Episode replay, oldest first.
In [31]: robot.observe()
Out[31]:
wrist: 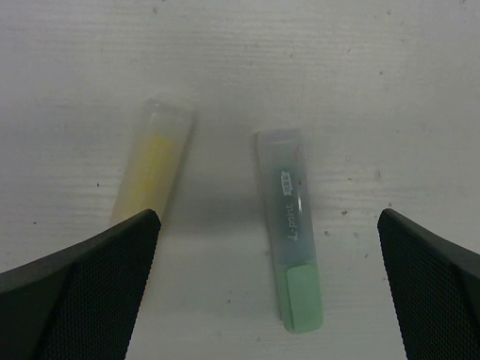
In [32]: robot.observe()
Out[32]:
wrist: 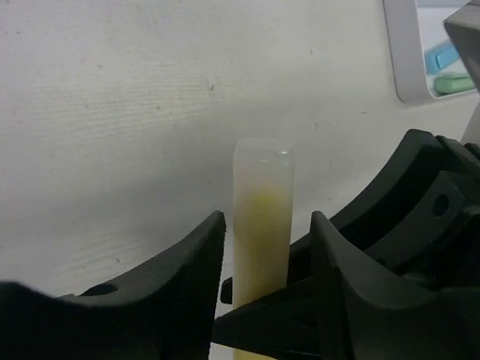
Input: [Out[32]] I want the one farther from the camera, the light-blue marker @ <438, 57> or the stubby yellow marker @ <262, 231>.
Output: The light-blue marker, it's more distant.
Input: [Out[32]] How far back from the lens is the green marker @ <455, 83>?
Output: 43.2 centimeters or so.
